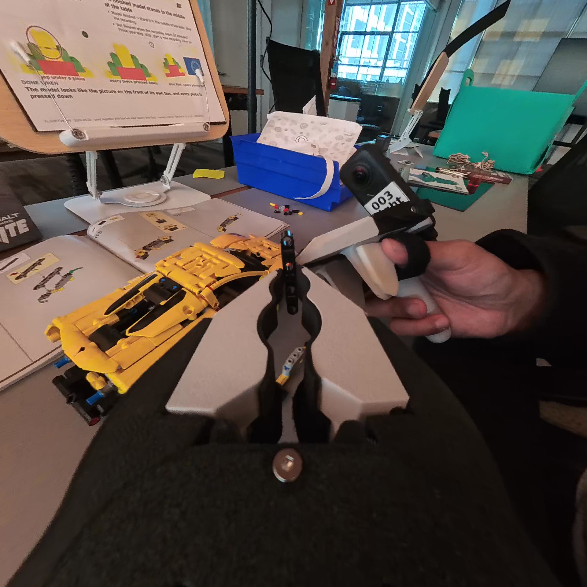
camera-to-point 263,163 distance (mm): 556
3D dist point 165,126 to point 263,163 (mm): 223
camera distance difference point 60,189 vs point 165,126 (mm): 1745
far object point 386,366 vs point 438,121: point 438,121
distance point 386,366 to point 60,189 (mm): 3028
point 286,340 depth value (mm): 259
